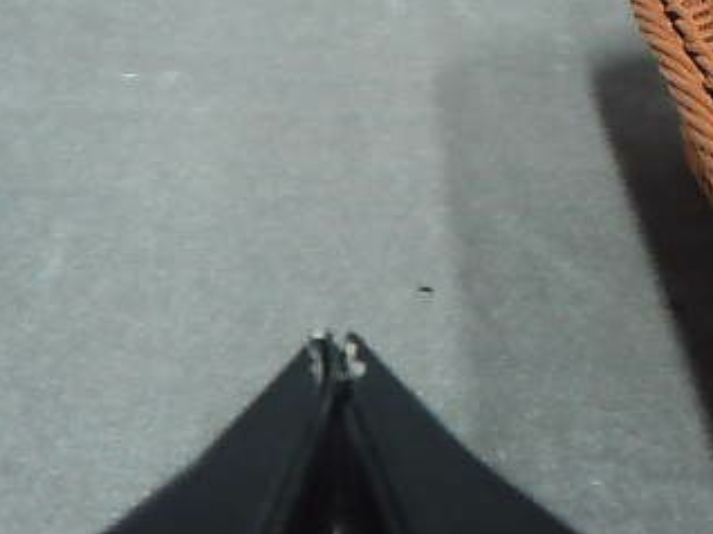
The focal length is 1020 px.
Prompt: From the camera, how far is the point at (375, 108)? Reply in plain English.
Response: 15.0 inches, roughly.

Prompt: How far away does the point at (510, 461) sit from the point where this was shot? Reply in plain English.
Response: Roughly 10.3 inches from the viewpoint.

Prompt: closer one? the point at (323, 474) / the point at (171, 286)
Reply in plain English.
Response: I'd say the point at (323, 474).

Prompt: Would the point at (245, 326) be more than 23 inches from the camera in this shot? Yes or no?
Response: no

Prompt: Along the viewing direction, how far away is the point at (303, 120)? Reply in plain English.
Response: 14.7 inches or so.

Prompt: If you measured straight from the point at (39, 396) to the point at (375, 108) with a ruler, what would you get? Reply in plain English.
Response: I'd say 6.6 inches.

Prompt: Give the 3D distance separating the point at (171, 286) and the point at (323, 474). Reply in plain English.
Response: Straight line: 7.9 inches.

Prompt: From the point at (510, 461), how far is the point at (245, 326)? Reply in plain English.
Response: roughly 3.3 inches

